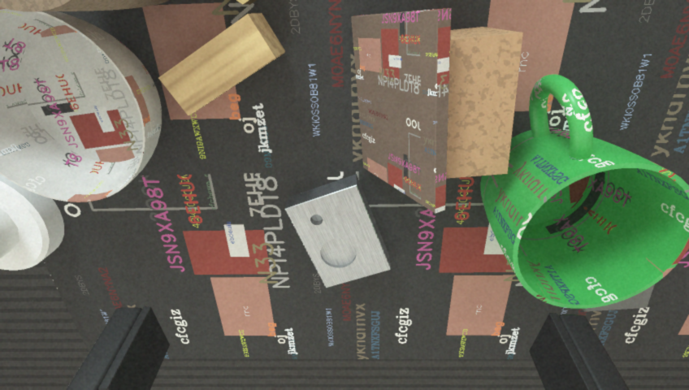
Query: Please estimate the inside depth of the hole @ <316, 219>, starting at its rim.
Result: about 0.6 cm
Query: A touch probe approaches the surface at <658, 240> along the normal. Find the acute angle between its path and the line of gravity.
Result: about 89 deg
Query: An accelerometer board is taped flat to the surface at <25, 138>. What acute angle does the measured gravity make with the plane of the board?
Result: about 18 deg
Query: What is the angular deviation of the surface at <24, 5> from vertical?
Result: about 90 deg
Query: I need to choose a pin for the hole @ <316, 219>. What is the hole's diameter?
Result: about 0.9 cm
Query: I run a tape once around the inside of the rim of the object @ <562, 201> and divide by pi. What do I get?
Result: about 8.9 cm
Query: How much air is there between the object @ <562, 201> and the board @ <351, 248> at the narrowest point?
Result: about 7.9 cm
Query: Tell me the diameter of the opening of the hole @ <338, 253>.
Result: about 2.8 cm
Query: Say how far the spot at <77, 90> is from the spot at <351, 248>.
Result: about 21.9 cm
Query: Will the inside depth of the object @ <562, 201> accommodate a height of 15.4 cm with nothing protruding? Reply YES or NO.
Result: NO
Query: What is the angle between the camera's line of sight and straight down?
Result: about 27 deg
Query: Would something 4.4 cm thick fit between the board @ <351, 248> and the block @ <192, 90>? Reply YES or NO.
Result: YES
